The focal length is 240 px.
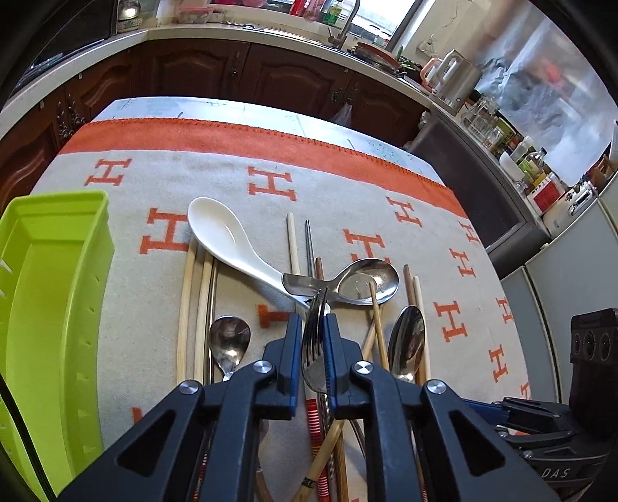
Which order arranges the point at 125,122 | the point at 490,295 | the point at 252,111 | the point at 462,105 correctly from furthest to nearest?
the point at 462,105
the point at 252,111
the point at 490,295
the point at 125,122

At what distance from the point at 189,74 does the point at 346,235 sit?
0.766 m

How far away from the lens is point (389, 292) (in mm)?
195

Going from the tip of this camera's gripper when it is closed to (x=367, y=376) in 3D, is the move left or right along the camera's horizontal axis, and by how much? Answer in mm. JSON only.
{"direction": "right", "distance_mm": 21}

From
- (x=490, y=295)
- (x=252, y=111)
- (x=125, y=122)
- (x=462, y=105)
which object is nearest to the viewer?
(x=125, y=122)

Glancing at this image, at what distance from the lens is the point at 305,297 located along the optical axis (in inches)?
6.04

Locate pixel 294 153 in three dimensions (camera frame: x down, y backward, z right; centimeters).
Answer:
(-13.4, -27.1, -1.6)

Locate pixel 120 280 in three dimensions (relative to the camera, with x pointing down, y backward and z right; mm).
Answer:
(13, -126, -129)

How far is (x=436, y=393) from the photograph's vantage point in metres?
0.061

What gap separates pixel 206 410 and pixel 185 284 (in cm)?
10.0

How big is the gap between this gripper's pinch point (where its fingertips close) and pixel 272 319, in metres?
0.035

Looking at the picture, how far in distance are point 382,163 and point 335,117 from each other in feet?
1.868

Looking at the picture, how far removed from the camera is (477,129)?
637 mm

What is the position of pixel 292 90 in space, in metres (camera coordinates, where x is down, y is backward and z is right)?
(-0.585, -0.660, -0.051)

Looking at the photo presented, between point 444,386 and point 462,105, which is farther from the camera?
point 462,105

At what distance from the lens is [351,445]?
12.4 centimetres

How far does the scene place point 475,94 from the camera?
2.363 feet

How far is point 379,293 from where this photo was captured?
0.636 ft

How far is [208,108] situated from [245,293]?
0.300 metres

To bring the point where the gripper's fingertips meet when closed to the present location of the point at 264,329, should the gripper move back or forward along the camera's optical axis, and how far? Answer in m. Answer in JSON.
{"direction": "forward", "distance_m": 0.020}

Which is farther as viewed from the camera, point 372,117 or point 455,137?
point 372,117

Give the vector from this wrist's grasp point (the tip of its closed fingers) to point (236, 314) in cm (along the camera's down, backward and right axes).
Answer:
(0.0, -1.8, -4.6)

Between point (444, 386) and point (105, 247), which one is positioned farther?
point (105, 247)

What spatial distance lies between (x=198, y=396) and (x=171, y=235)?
13.4 centimetres

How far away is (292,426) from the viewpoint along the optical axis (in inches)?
4.76

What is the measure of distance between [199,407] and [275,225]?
160mm

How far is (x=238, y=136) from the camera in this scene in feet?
0.832
